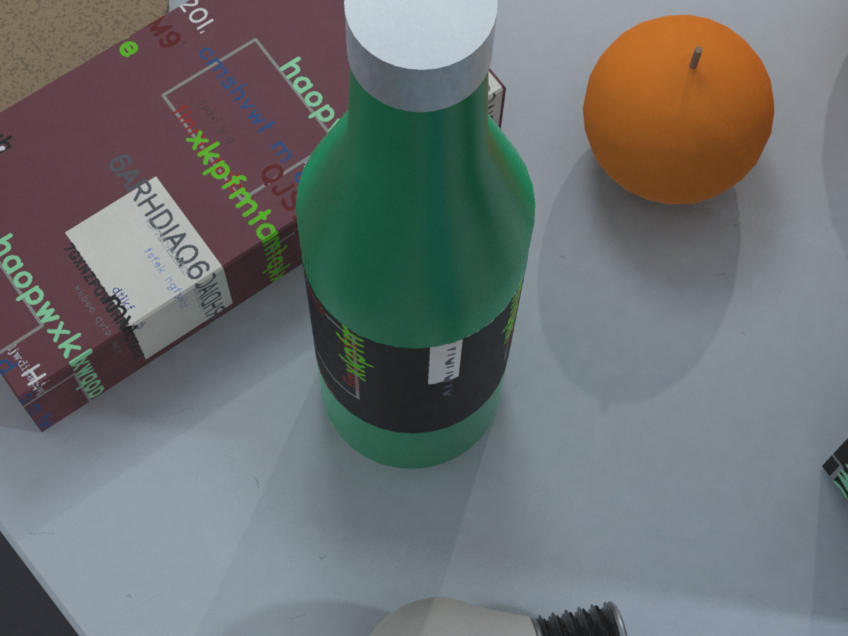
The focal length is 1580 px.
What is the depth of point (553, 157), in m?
0.555
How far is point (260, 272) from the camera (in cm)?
52.2
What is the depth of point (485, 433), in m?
0.519
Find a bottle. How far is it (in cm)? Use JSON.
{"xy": [415, 235], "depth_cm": 36.4}
